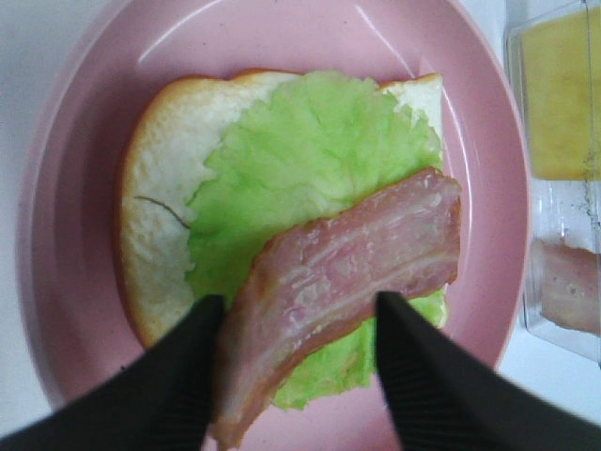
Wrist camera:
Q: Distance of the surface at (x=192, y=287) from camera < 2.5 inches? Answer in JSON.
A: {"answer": false}
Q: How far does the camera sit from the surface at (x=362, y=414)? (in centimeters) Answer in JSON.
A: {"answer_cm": 20}
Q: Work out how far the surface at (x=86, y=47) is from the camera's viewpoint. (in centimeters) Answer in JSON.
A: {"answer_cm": 12}
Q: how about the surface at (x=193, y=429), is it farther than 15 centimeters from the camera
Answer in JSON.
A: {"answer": false}
